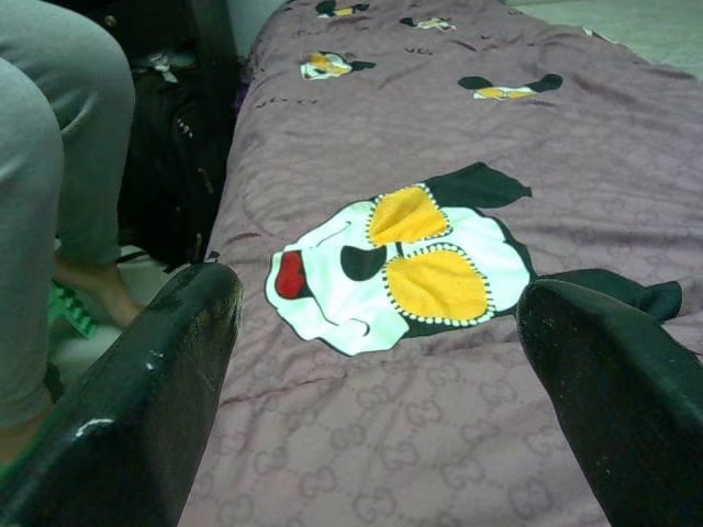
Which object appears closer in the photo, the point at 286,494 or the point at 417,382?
the point at 286,494

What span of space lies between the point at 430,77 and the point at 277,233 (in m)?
0.449

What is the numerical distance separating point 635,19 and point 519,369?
1170 mm

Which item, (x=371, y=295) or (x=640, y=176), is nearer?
(x=371, y=295)

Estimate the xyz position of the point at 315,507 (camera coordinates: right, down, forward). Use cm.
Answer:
(-1.6, 10.0, 18.2)

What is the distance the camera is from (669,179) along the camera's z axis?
389 mm

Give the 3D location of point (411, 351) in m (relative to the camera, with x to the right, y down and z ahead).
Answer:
(0.031, 0.049, 0.247)

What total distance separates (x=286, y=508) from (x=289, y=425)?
40mm

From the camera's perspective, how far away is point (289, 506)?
186 mm

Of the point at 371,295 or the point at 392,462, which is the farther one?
the point at 371,295

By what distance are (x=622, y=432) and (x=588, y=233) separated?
0.963ft

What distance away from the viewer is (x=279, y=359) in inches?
10.26

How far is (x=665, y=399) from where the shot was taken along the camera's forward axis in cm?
5.8

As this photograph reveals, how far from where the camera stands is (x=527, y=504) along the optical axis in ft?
0.557

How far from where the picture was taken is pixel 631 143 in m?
0.452

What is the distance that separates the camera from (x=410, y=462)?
18.9cm

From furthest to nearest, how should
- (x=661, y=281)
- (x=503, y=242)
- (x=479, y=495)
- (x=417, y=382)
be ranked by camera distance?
1. (x=503, y=242)
2. (x=661, y=281)
3. (x=417, y=382)
4. (x=479, y=495)

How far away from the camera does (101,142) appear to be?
2.110 ft

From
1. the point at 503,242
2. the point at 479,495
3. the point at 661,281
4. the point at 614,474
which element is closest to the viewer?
the point at 614,474

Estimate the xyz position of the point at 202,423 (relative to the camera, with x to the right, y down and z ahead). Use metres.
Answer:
(-0.027, 0.029, 0.079)

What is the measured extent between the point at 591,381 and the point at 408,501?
12.9 centimetres

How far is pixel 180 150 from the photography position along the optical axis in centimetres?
92.6

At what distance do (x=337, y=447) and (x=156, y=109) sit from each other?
0.880 m
